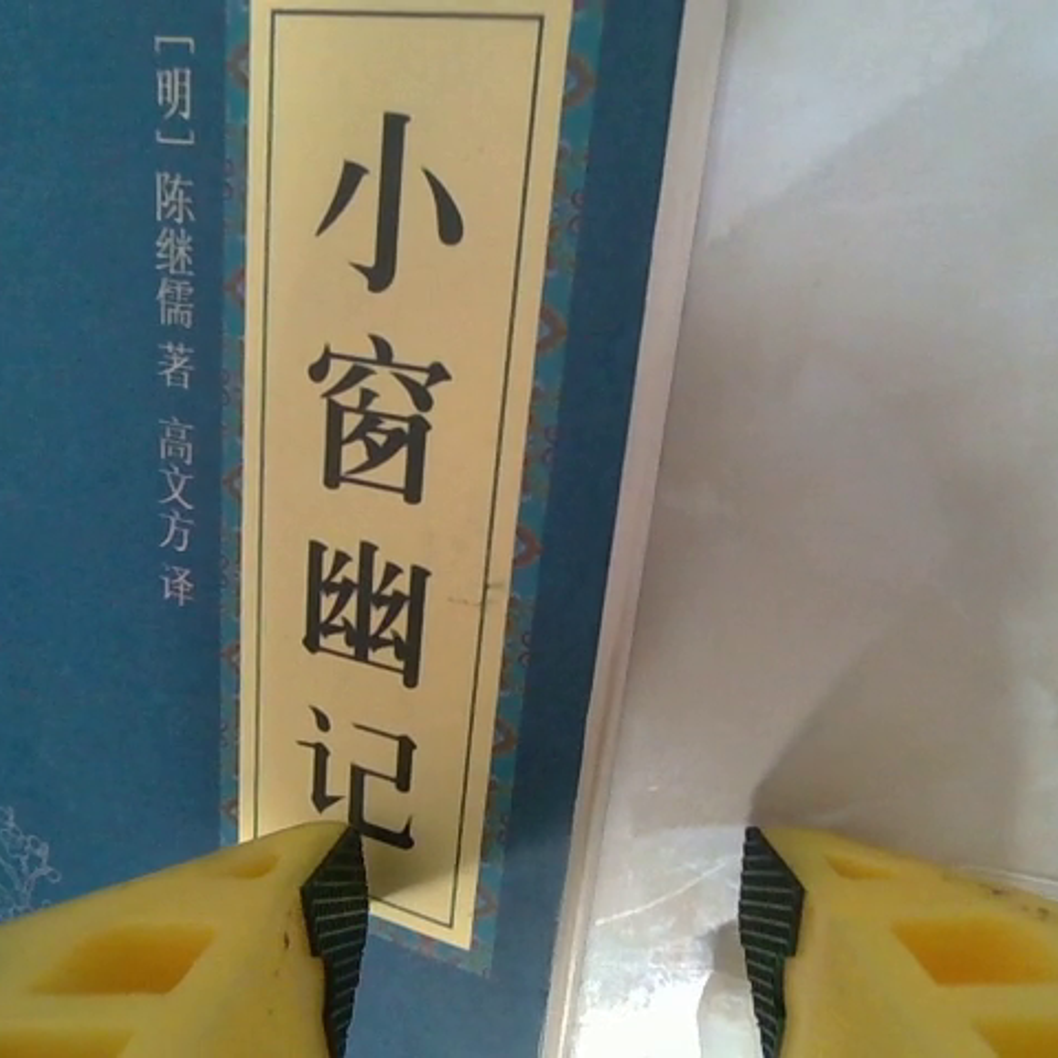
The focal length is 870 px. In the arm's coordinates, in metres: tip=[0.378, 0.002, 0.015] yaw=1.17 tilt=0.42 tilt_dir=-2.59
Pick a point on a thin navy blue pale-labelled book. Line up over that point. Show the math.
Thin navy blue pale-labelled book: at (267, 309)
Where the gripper would land: (555, 866)
Gap right in the picture ≈ -0.029 m
Gap up in the picture ≈ 0.059 m
Picture right, in the arm's axes = (cos(yaw), sin(yaw)) = (cos(1.17), sin(1.17)) = (0.390, 0.921)
Picture up, in the arm's axes = (-sin(yaw), cos(yaw)) = (-0.921, 0.390)
Move = gap right · picture right + gap up · picture up = -0.029 · (0.390, 0.921) + 0.059 · (-0.921, 0.390) = (-0.066, -0.004) m
Target = tip + move = (0.378, 0.002) + (-0.066, -0.004) = (0.312, -0.002) m
Length of the move = √((-0.066)² + (-0.004)²) = 0.066 m
Lined up before moving (within 0.02 m)? 0.066 ≥ 0.02, so no
